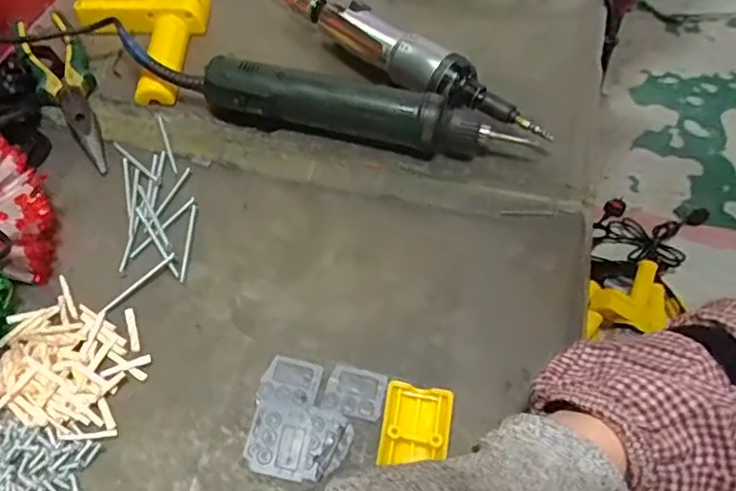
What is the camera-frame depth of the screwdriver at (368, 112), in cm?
45.2
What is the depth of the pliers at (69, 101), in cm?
48.5
